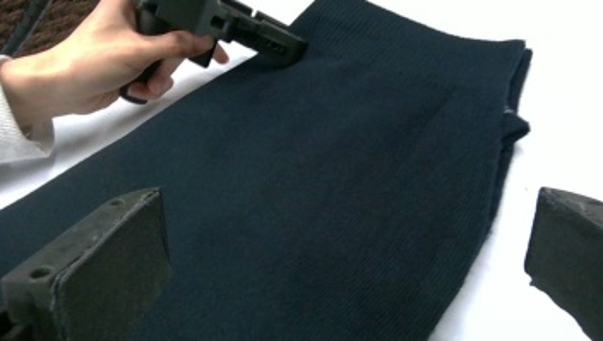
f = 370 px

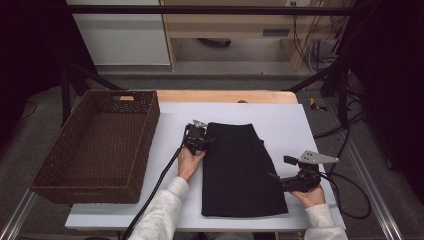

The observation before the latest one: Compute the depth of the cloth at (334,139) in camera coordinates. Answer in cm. 22 centimeters
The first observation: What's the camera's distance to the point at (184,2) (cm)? 25 centimeters
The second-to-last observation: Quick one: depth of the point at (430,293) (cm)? 14 centimeters
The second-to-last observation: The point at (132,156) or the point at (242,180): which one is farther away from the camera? The point at (132,156)
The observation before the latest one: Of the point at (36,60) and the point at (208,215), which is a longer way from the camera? The point at (36,60)
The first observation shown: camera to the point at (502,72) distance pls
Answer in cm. 22 centimeters
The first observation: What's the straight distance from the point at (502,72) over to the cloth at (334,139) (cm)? 11 centimeters
